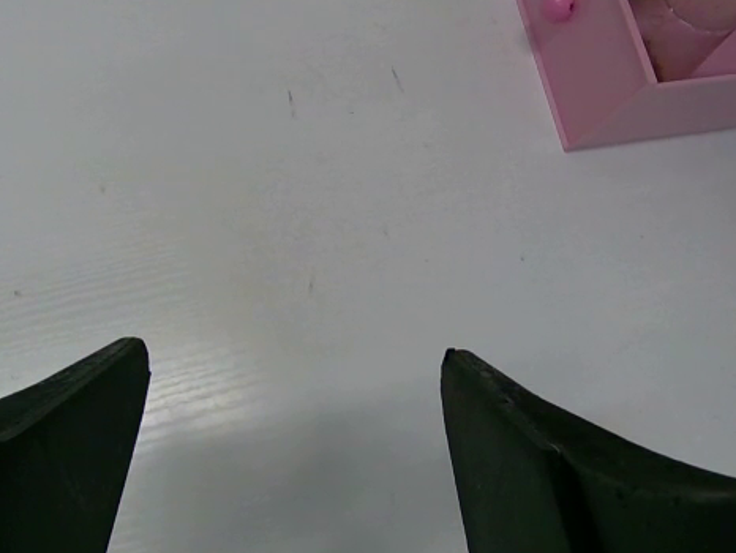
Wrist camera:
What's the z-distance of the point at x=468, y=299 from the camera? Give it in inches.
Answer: 13.2 inches.
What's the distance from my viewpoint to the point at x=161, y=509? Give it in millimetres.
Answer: 271 millimetres.
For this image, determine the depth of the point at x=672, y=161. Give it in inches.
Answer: 15.5 inches.
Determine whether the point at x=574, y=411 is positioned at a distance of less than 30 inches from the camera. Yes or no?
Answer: Yes.
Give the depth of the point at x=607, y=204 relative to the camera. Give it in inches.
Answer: 14.7 inches.
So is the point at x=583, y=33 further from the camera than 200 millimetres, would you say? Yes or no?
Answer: Yes.
